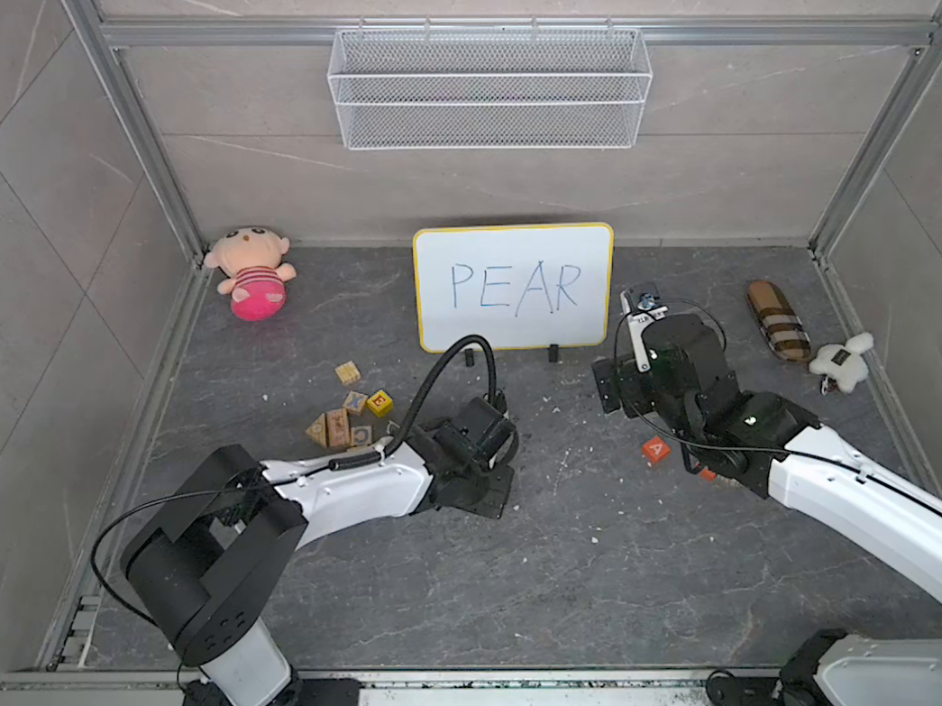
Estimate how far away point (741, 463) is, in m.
0.566
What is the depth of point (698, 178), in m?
1.156
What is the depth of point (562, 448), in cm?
97.2
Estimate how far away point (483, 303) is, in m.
1.028
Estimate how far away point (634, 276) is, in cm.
119.2
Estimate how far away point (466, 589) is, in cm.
84.7
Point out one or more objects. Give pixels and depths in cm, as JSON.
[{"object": "pink plush doll", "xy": [251, 261], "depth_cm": 111.8}, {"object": "white wire mesh basket", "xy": [379, 102], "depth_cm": 95.6}, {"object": "white plush dog toy", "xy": [843, 366], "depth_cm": 102.6}, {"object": "striped brown glasses case", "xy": [781, 327], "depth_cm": 107.9}]
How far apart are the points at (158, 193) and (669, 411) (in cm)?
93.4
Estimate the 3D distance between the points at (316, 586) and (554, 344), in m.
0.491
